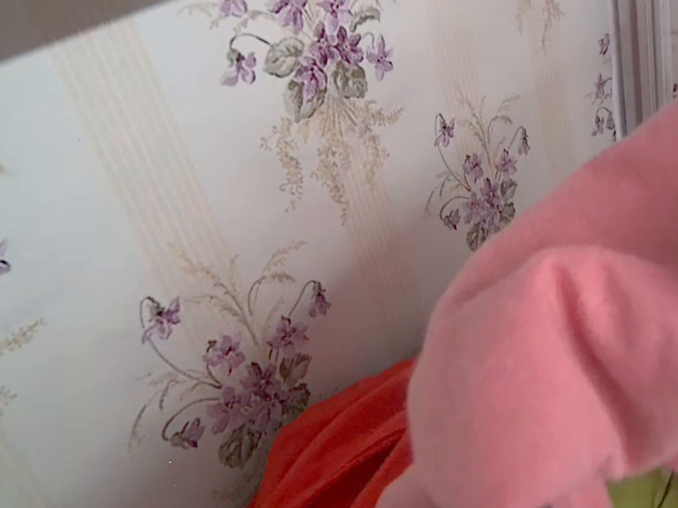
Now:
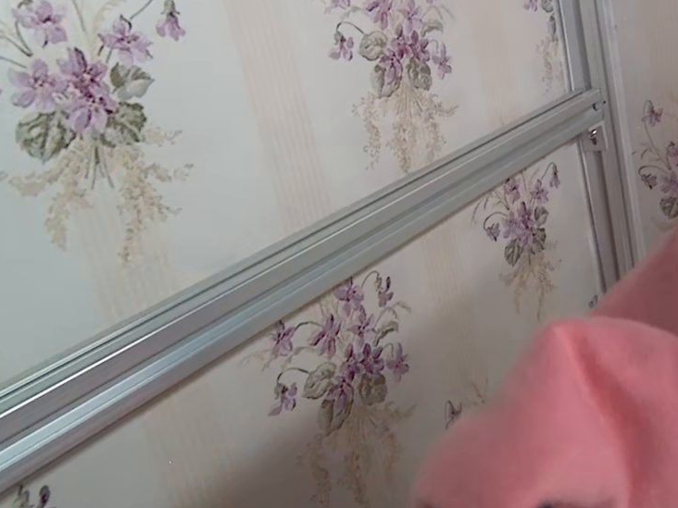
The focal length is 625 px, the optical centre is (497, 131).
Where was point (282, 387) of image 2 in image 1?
[236, 54]
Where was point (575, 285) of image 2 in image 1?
[586, 15]
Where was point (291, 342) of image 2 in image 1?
[245, 2]
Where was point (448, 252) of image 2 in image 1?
out of view
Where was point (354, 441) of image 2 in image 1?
[329, 135]
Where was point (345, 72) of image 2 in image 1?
out of view
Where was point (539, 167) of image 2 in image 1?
out of view
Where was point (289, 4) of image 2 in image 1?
out of view
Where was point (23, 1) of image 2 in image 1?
out of view
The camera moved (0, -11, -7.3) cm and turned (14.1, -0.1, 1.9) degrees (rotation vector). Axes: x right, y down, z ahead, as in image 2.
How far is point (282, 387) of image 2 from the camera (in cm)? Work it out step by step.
Match in image 1: (236, 54)
Lens distortion: small, but non-square pixels can throw off triangulation
Depth by eye ≈ 41.8 cm
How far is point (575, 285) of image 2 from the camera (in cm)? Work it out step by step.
Match in image 1: (586, 15)
Lens distortion: small, but non-square pixels can throw off triangulation
Depth by eye ≈ 65.9 cm
